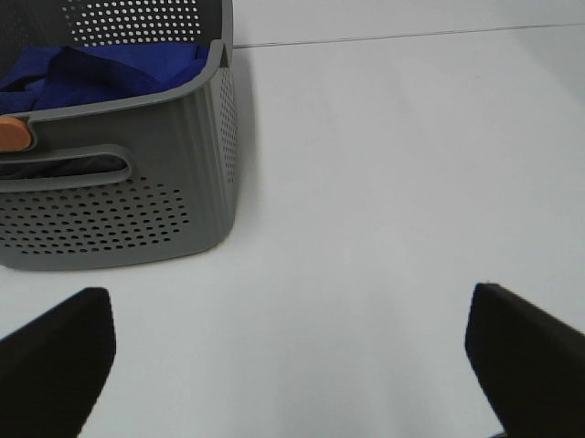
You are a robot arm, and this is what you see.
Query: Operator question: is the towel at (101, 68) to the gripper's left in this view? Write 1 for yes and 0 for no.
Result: 1
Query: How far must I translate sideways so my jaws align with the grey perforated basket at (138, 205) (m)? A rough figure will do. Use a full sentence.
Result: The left/right displacement of the grey perforated basket at (138, 205) relative to the tool tip is 0.12 meters to the left.
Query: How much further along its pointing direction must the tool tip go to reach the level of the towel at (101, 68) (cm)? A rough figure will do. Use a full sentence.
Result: The towel at (101, 68) lies ahead of the gripper tips, along the gripper axis, by 37 centimeters.
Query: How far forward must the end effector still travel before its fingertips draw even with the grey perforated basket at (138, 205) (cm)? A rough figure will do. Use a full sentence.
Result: The approach depth from the fingertips to the grey perforated basket at (138, 205) is about 24 centimeters.
